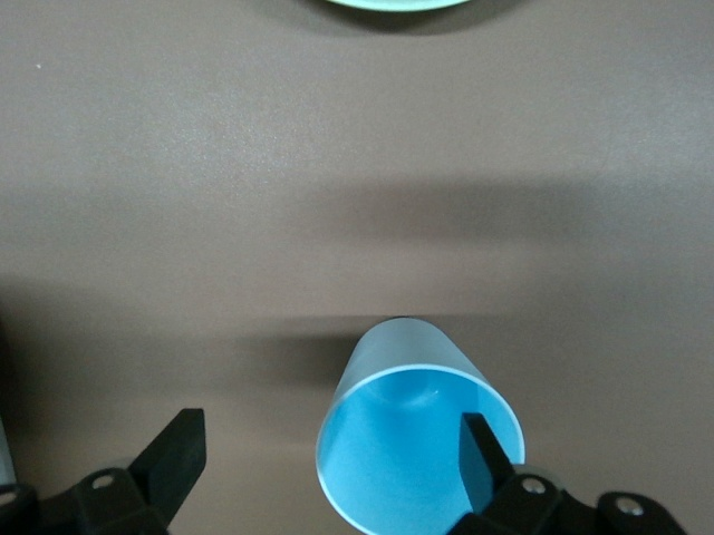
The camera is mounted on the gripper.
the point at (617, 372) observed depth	0.242 metres
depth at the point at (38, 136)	0.217 metres
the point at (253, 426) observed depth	0.253 metres
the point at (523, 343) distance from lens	0.239 metres
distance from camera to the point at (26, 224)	0.228 metres
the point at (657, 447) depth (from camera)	0.252 metres
